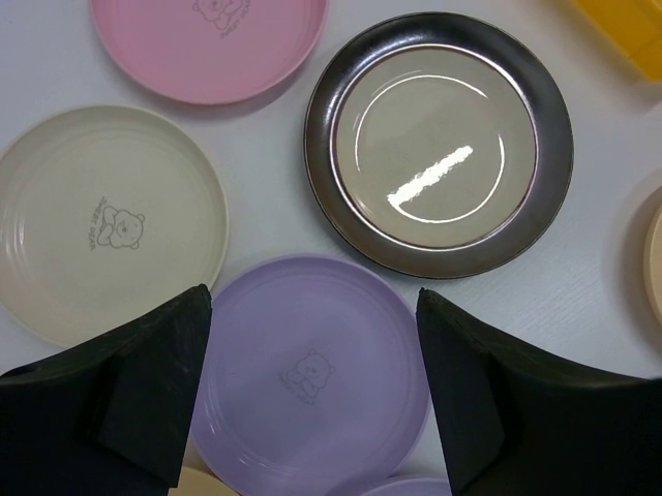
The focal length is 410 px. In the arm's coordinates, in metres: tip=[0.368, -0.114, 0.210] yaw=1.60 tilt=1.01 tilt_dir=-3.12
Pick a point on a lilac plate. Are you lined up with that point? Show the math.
Lilac plate: pixel (313, 403)
Going straight down, the gripper lands at: (324, 302)
Offset right in the image ≈ -0.009 m
Offset up in the image ≈ -0.083 m
Image right, in the arm's axes = (cos(yaw), sin(yaw)) = (cos(1.60), sin(1.60)) = (-0.029, 1.000)
Image up, in the arm's axes = (-sin(yaw), cos(yaw)) = (-1.000, -0.029)
Move = offset right × image right + offset up × image up = -0.009 × (-0.029, 1.000) + (-0.083) × (-1.000, -0.029) = (0.083, -0.007) m
New position = tip + move = (0.368, -0.114) + (0.083, -0.007) = (0.451, -0.121) m
Length of the move = √(0.083² + (-0.007)²) = 0.083 m
Lined up (within 0.02 m)? 0.083 ≥ 0.02, so no
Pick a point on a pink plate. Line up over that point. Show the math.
Pink plate: pixel (210, 52)
Going straight down, the gripper lands at: (324, 302)
Offset right in the image ≈ -0.098 m
Offset up in the image ≈ 0.217 m
Image right, in the arm's axes = (cos(yaw), sin(yaw)) = (cos(1.60), sin(1.60)) = (-0.029, 1.000)
Image up, in the arm's axes = (-sin(yaw), cos(yaw)) = (-1.000, -0.029)
Move = offset right × image right + offset up × image up = -0.098 × (-0.029, 1.000) + 0.217 × (-1.000, -0.029) = (-0.214, -0.104) m
New position = tip + move = (0.368, -0.114) + (-0.214, -0.104) = (0.154, -0.218) m
Length of the move = √((-0.214)² + (-0.104)²) = 0.238 m
Lined up before the move (within 0.02 m)? 0.238 ≥ 0.02, so no
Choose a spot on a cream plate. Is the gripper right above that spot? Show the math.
Cream plate: pixel (114, 209)
Going straight down, the gripper lands at: (324, 302)
Offset right in the image ≈ -0.177 m
Offset up in the image ≈ 0.079 m
Image right, in the arm's axes = (cos(yaw), sin(yaw)) = (cos(1.60), sin(1.60)) = (-0.029, 1.000)
Image up, in the arm's axes = (-sin(yaw), cos(yaw)) = (-1.000, -0.029)
Move = offset right × image right + offset up × image up = -0.177 × (-0.029, 1.000) + 0.079 × (-1.000, -0.029) = (-0.074, -0.179) m
New position = tip + move = (0.368, -0.114) + (-0.074, -0.179) = (0.294, -0.293) m
Length of the move = √((-0.074)² + (-0.179)²) = 0.194 m
Lined up (within 0.02 m)? 0.194 ≥ 0.02, so no
